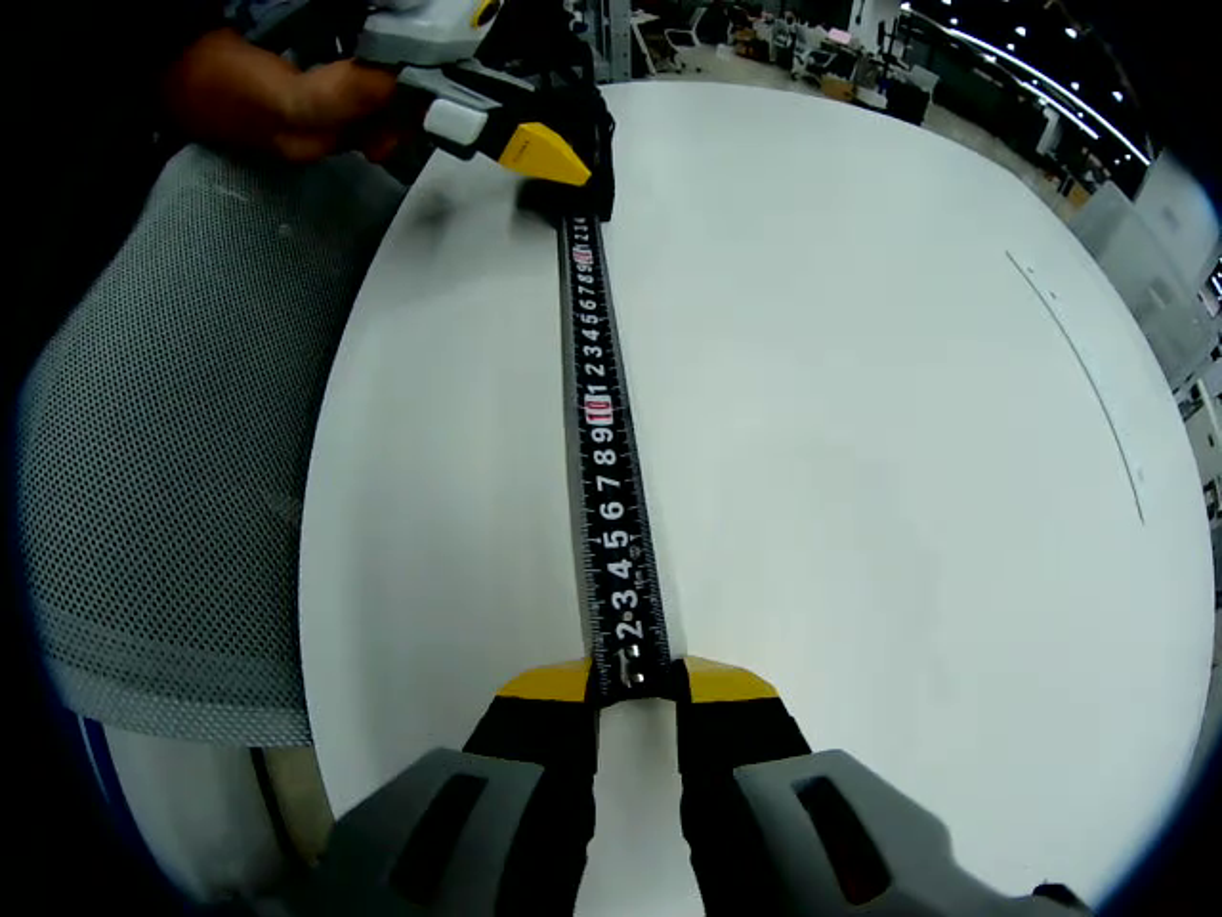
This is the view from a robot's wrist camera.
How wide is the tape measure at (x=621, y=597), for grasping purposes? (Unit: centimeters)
2.3 cm

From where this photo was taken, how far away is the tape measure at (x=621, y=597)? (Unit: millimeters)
121 mm

